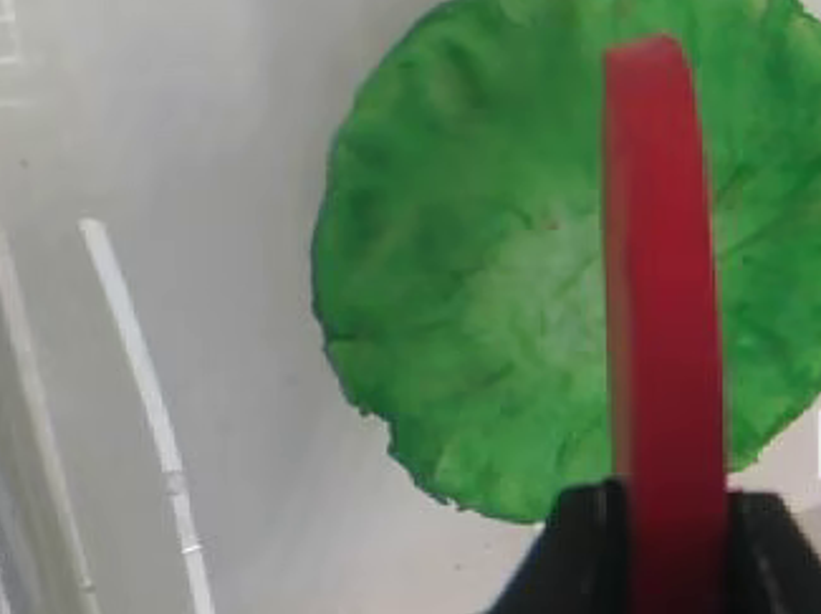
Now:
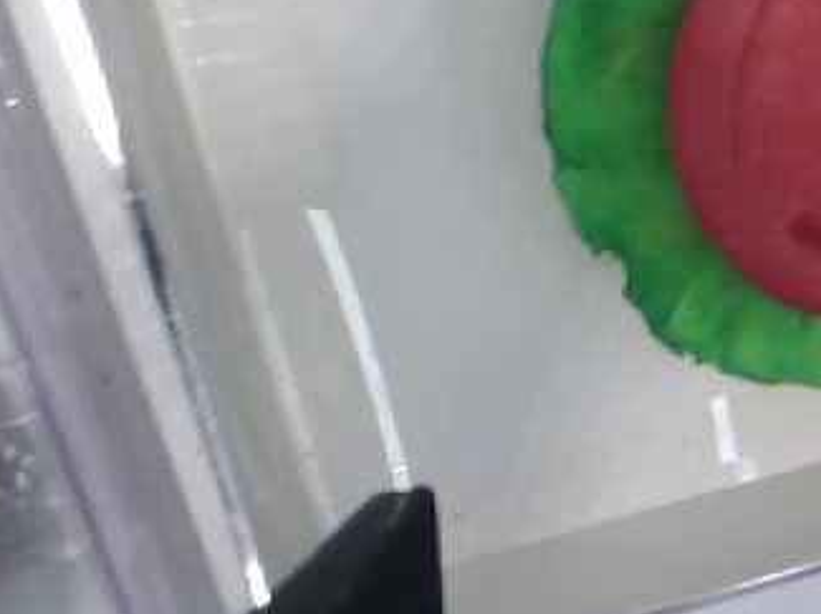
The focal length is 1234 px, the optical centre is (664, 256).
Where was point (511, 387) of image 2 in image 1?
[288, 532]
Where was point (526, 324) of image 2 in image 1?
[303, 472]
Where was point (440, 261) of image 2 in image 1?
[219, 417]
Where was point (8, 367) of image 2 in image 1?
out of view
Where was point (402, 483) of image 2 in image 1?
out of view
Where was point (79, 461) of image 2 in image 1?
out of view
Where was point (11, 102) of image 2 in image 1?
out of view
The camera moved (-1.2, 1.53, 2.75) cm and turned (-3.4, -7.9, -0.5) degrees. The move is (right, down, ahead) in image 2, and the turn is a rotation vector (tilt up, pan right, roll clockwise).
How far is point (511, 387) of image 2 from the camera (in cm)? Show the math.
Same point in image 1: (288, 532)
Lens distortion: small
Corrected for the turn = (288, 532) rotated by (3.4, 7.9, 0.5) degrees = (469, 446)
Parallax in y = 446 − 387 = 59 px
Pixels from centre = 446 − 256 = 190 px
Depth = (focal length × move down − pixels from centre × move ahead) / parallax = (1234 × 1.53 − 190 × 2.75) / 59 = (1888.02 − 522.5) / 59 = 1365.52 / 59 = 23.1 cm
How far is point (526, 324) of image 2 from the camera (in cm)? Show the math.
Same point in image 1: (303, 472)
Lens distortion: small
Corrected for the turn = (303, 472) rotated by (3.4, 7.9, 0.5) degrees = (482, 390)
Parallax in y = 390 − 324 = 66 px
Pixels from centre = 390 − 256 = 134 px
Depth = (focal length × move down − pixels from centre × move ahead) / parallax = (1234 × 1.53 − 134 × 2.75) / 66 = (1888.02 − 368.5) / 66 = 1519.52 / 66 = 23.0 cm
